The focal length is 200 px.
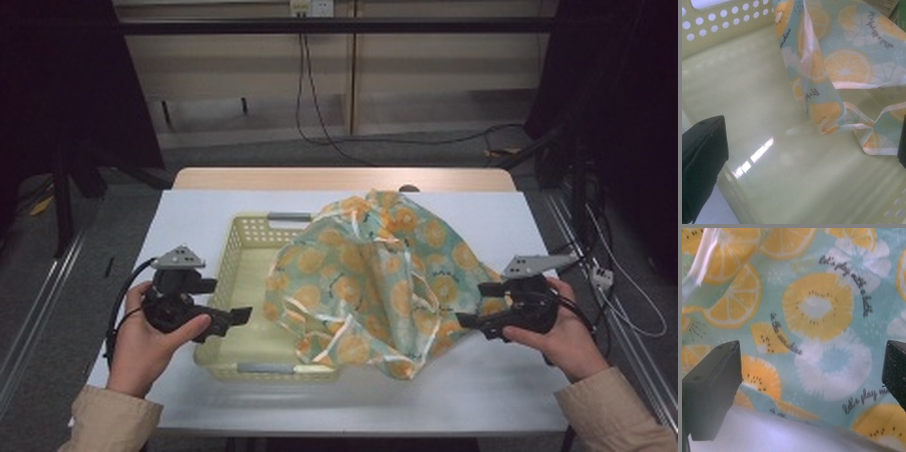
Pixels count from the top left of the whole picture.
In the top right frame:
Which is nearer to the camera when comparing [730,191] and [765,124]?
[730,191]

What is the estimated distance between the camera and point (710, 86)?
9.15 inches

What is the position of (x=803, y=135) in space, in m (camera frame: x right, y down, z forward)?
(0.011, 0.026, 0.221)

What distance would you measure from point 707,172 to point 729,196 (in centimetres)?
3.9

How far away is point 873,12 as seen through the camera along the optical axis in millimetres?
207

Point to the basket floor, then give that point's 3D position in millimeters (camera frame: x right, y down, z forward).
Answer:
[749, 116], at (-48, 5, 222)

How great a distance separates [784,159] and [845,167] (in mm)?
66

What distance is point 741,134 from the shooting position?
210 mm

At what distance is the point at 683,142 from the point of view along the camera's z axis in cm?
6.9

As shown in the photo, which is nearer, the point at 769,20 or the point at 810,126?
the point at 810,126

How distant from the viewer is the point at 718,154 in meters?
0.08

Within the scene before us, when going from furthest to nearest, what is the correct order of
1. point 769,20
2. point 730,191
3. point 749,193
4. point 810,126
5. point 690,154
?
point 769,20 → point 810,126 → point 749,193 → point 730,191 → point 690,154

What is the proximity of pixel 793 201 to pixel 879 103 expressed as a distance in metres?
0.16

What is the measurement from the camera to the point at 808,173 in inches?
8.00

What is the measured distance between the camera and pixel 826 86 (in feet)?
0.52

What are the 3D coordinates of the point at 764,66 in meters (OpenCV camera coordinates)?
(-0.038, -0.058, 0.260)

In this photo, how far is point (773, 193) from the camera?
0.19m
